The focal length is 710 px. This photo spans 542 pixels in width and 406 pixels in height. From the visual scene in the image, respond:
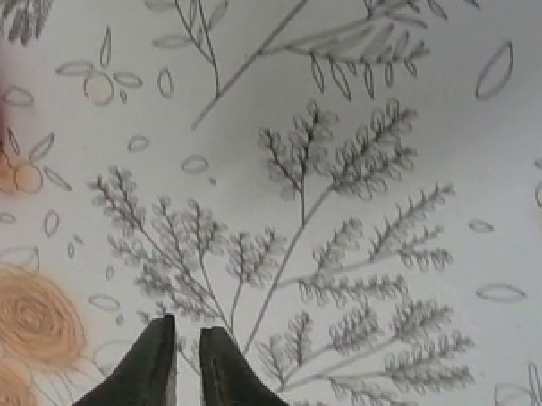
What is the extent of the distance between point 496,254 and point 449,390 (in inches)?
1.65

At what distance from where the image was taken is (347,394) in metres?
0.191

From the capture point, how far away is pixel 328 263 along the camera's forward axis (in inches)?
6.80

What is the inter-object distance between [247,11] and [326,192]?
0.144 feet

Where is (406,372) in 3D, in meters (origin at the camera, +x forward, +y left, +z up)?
(0.182, -0.034, -0.044)

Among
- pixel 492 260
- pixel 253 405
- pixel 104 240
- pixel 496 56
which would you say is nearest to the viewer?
pixel 253 405

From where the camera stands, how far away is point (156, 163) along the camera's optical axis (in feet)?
0.567

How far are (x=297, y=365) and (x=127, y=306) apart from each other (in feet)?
0.167

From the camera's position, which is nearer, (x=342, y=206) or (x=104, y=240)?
(x=342, y=206)

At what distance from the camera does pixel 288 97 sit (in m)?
0.156

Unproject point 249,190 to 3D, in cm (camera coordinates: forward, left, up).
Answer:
(16.9, 0.5, 0.3)

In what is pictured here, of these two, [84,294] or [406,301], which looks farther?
[84,294]

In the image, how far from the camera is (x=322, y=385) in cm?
19.2

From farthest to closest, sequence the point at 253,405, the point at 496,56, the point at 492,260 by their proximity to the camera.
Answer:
the point at 492,260 > the point at 496,56 > the point at 253,405

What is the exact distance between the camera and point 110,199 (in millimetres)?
182

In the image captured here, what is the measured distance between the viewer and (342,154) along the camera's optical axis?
0.521 ft

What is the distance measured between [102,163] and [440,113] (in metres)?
0.082

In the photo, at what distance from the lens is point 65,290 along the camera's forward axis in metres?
0.202

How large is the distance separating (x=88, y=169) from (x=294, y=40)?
0.212 feet

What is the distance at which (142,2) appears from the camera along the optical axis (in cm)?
15.4

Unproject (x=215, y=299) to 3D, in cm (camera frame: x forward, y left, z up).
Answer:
(18.8, 1.5, -2.6)

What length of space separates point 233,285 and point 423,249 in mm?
50

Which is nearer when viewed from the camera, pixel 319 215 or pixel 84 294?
pixel 319 215
